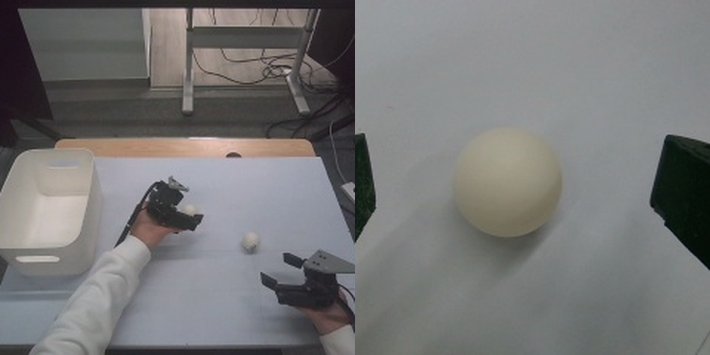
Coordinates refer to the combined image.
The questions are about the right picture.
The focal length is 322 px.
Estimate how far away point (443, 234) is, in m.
0.127
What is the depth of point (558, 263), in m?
0.126
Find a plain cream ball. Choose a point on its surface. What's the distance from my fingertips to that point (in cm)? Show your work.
Where the fingertips would meet: at (506, 163), depth ≈ 10.8 cm
Plain cream ball: at (509, 181), depth ≈ 10.0 cm
Forward = object depth - fingertip depth = 10.0 - 10.8 = -0.8 cm
Right of the fingertips ≈ 0.1 cm
Down from the fingertips ≈ 0.6 cm
Straight-line distance = √(forward² + right² + down²) = √((-0.8)² + 0.1² + 0.6²) = 1.0 cm
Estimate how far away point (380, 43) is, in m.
0.164
